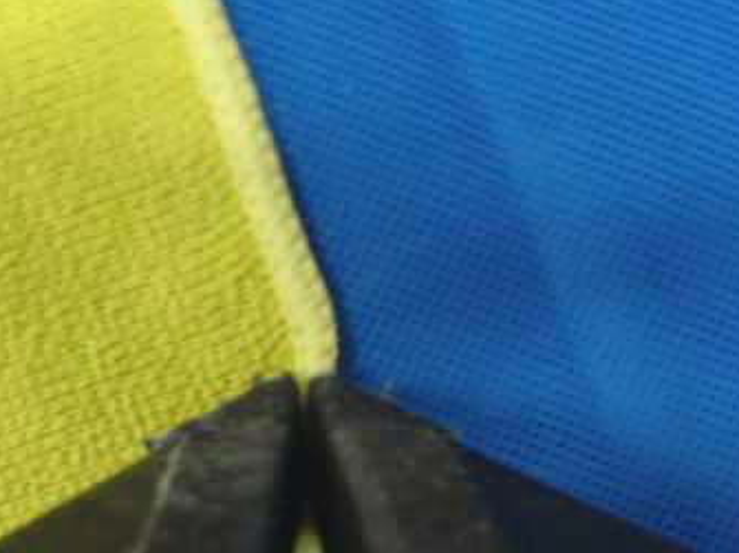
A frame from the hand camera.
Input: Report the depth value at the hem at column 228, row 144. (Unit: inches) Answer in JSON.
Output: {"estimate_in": 6.4}
